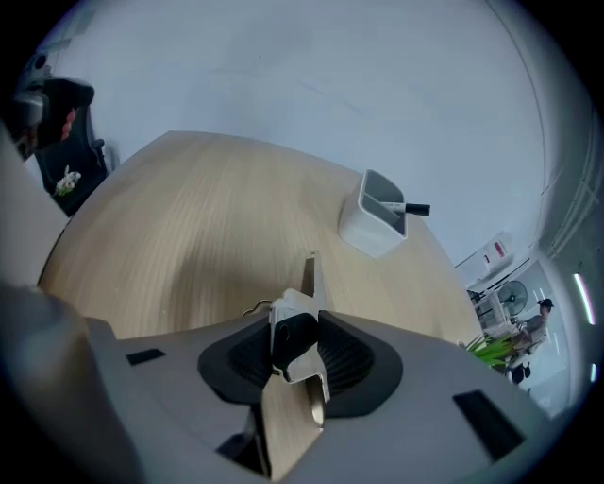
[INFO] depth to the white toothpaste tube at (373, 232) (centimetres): white toothpaste tube not found
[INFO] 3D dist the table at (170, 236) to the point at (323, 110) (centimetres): 64.5
